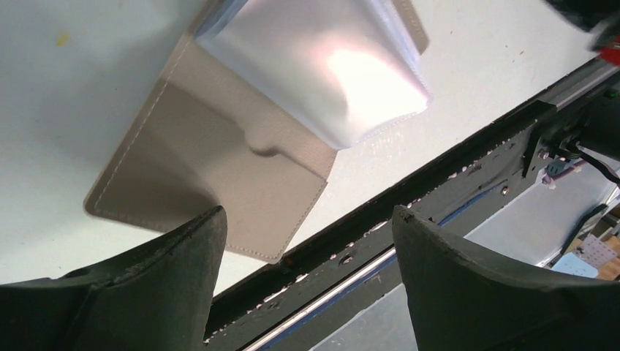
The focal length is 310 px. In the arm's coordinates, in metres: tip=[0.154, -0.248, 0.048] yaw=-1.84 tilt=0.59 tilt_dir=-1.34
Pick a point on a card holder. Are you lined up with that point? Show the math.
Card holder: pixel (219, 169)
Going straight down, the gripper lands at: (273, 173)
Error right in the image ≈ -0.028 m
Error up in the image ≈ 0.013 m
Image right, in the arm's axes = (cos(yaw), sin(yaw)) = (cos(-1.84), sin(-1.84)) = (-0.266, -0.964)
Image up, in the arm's axes = (-sin(yaw), cos(yaw)) = (0.964, -0.266)
Move = error right × image right + error up × image up = -0.028 × (-0.266, -0.964) + 0.013 × (0.964, -0.266) = (0.020, 0.024) m
Goal = tip + move = (0.154, -0.248) + (0.020, 0.024) = (0.174, -0.224) m
Length of the move = √(0.020² + 0.024²) = 0.031 m
Lined up (within 0.02 m)? 0.031 ≥ 0.02, so no
